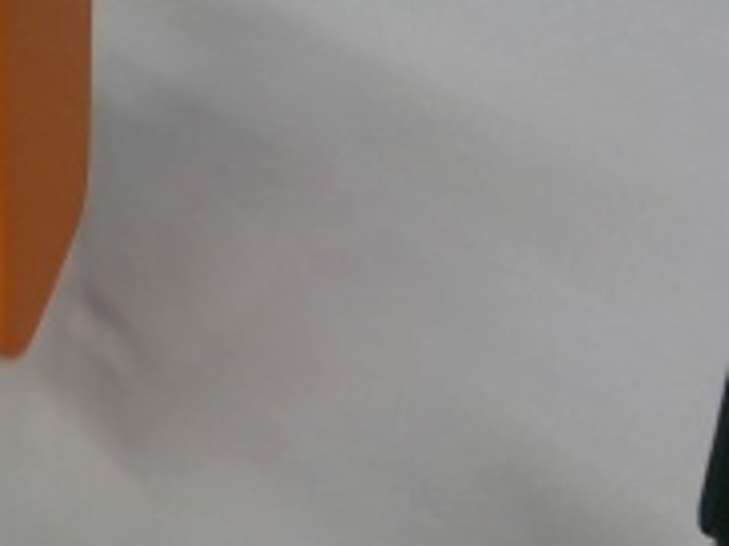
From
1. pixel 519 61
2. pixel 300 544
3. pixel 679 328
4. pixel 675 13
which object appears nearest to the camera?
pixel 300 544

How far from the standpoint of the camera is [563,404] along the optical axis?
0.201 metres

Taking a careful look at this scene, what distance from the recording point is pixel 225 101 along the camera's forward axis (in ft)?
0.869

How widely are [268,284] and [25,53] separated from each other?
0.335 feet

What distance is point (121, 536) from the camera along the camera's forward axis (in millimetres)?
166

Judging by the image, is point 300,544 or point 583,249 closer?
point 300,544

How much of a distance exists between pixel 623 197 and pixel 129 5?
17.4cm

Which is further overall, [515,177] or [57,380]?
[515,177]

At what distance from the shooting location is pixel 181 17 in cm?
29.4

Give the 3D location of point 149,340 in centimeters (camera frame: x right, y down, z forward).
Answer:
(-5.1, 1.6, 20.0)

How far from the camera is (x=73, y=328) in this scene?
0.655 ft

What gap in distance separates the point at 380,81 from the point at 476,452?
13.3 cm

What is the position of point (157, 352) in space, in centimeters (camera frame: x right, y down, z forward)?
(-4.9, 1.9, 19.8)

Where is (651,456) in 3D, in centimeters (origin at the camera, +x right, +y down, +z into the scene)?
(5.9, 3.9, 19.5)

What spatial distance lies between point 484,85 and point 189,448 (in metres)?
0.156

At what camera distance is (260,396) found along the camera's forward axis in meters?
0.193

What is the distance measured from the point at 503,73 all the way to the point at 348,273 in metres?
0.101

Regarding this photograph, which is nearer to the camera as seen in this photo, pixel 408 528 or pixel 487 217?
pixel 408 528

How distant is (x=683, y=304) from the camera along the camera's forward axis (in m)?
0.226

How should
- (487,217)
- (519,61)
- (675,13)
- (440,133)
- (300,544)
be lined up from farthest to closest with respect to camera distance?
(675,13)
(519,61)
(440,133)
(487,217)
(300,544)

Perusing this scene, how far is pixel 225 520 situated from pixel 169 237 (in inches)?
3.24

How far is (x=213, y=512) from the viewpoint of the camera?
0.567ft

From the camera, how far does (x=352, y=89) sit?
0.274m
